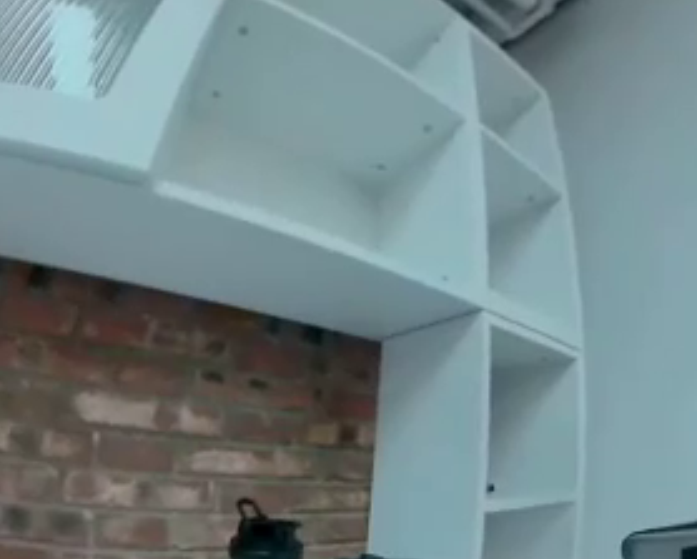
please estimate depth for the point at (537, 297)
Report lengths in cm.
Around 70.3 cm.
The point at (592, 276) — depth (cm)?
Around 95.9 cm.
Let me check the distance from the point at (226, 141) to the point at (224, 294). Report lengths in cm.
Around 28.3 cm.
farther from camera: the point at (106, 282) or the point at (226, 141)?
The point at (226, 141).
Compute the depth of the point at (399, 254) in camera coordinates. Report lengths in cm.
Around 65.2 cm.
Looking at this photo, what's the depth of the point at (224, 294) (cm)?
Around 50.7 cm.
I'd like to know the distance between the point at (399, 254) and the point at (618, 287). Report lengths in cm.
Around 66.2 cm.
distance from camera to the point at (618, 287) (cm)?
Around 89.0 cm.
